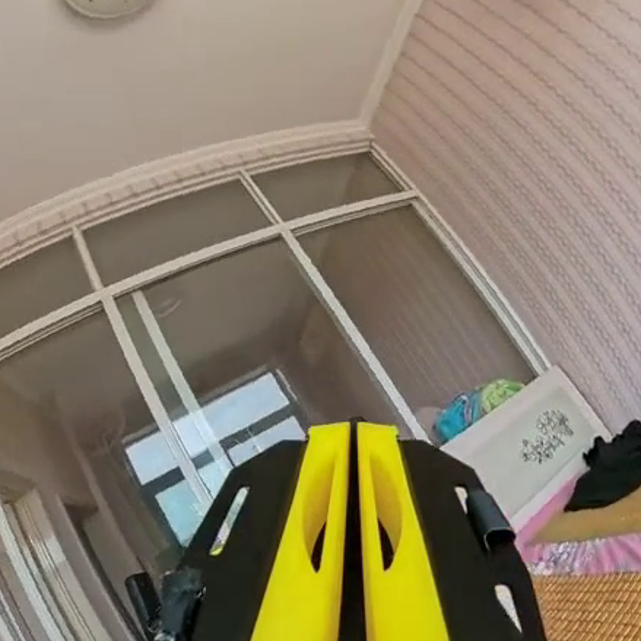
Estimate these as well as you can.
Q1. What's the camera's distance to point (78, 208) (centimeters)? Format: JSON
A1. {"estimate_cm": 180.3}

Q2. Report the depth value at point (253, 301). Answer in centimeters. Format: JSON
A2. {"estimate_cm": 183.1}

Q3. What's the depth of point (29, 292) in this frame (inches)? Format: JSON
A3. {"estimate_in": 66.2}

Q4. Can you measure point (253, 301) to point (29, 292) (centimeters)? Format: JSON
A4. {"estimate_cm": 105.9}

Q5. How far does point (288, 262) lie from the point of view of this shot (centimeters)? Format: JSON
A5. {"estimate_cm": 193.9}

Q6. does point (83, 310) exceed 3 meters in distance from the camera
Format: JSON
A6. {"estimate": false}

